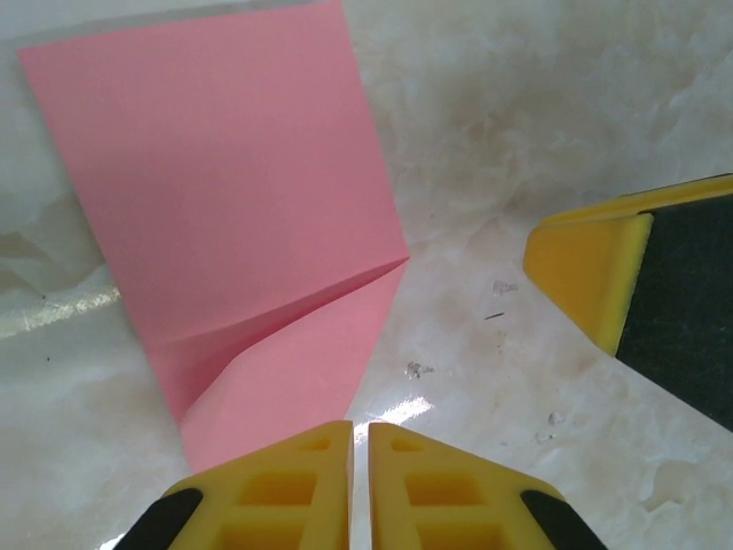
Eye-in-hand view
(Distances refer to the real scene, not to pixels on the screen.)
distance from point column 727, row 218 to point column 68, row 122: 16.8 cm
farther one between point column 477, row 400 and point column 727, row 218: Point column 477, row 400
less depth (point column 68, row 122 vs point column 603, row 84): Point column 68, row 122
